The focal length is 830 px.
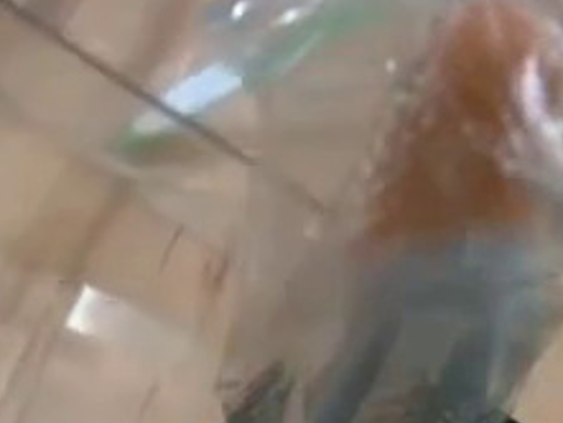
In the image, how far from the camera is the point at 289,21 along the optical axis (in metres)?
0.358

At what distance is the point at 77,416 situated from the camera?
278 millimetres

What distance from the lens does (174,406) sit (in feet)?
0.936

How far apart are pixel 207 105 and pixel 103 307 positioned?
0.311ft

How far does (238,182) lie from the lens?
32.9 centimetres

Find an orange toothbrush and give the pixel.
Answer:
[472,123]

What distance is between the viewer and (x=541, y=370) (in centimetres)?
31.9

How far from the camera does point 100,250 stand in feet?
0.999

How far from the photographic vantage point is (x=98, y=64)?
1.108 ft

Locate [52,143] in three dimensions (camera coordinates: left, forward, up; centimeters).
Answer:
(8.8, 31.9, 2.6)

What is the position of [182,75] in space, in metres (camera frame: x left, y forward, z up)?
(0.041, 0.343, 0.056)

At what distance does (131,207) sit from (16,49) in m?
0.082

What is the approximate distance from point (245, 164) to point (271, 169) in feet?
0.038

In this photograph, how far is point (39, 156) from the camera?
1.036 feet

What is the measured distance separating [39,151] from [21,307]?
0.062m
